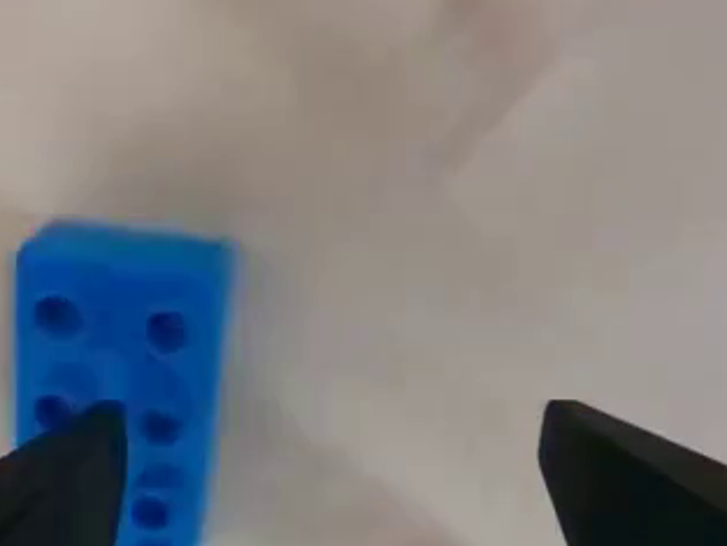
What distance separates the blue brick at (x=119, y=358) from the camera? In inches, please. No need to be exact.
It's 4in away.
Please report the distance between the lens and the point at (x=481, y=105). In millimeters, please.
I'd say 122mm.
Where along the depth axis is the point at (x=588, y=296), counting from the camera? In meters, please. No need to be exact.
Roughly 0.13m from the viewpoint.
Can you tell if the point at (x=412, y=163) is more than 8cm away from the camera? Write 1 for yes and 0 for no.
1
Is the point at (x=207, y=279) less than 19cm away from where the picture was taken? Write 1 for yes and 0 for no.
1
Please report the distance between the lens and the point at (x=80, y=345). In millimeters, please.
Its depth is about 108mm.
